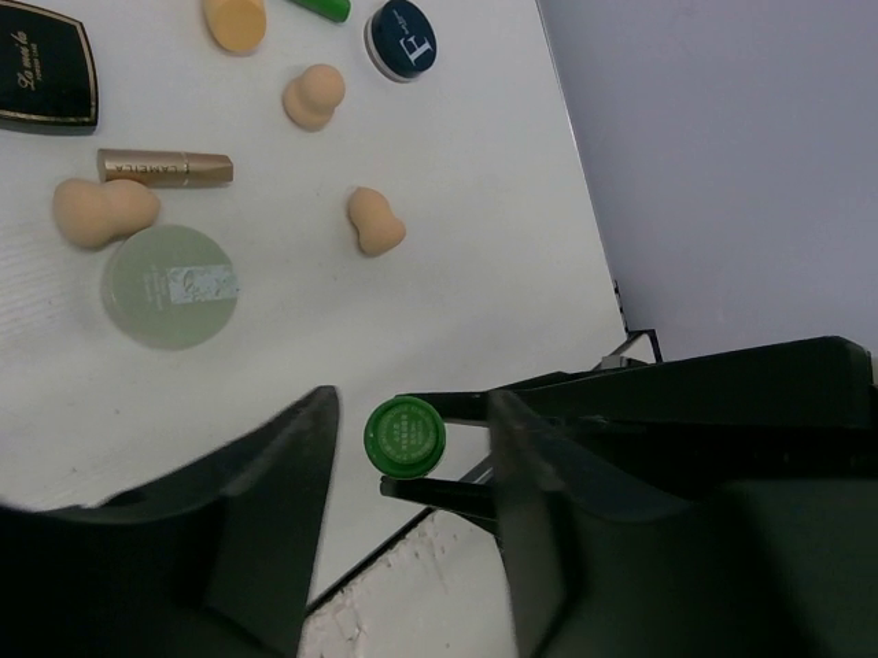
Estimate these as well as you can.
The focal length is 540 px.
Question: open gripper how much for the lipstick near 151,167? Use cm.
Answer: 2.1 cm

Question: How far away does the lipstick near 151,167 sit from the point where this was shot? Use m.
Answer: 0.332 m

